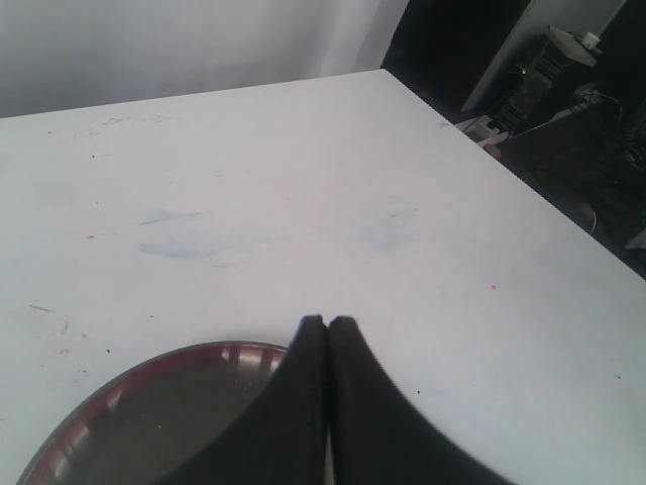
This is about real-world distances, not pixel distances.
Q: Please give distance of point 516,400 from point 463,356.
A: About 5.5 cm, straight-line.
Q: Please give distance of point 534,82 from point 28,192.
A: About 224.6 cm, straight-line.
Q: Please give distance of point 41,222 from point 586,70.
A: About 247.0 cm, straight-line.
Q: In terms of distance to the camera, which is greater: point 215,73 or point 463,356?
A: Point 215,73 is deeper.
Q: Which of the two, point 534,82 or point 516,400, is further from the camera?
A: Point 534,82 is deeper.
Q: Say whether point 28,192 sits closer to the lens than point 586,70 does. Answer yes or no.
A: Yes
